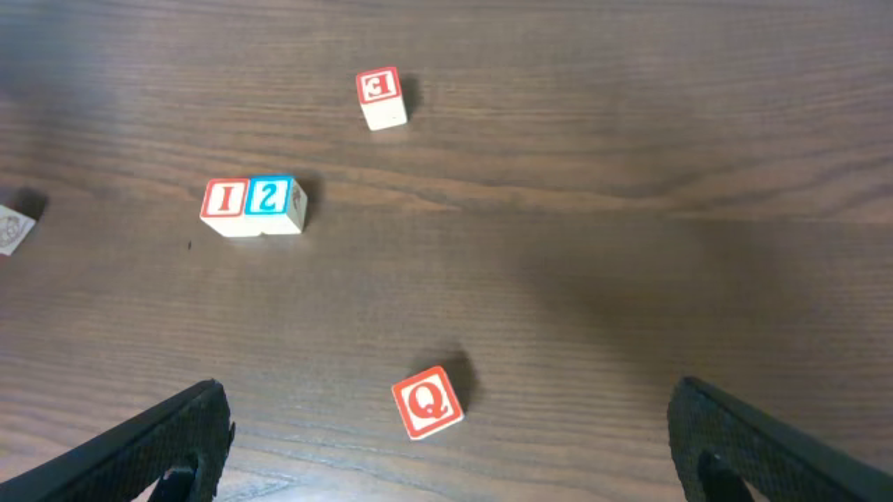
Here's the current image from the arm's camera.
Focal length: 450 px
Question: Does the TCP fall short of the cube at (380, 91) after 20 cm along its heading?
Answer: yes

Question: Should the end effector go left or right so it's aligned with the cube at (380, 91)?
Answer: left

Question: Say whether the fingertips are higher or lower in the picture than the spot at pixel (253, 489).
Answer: higher

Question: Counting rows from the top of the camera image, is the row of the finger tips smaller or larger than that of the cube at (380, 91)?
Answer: larger

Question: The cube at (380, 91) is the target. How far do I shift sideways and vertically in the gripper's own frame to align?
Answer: left by 4.6 cm and up by 4.0 cm

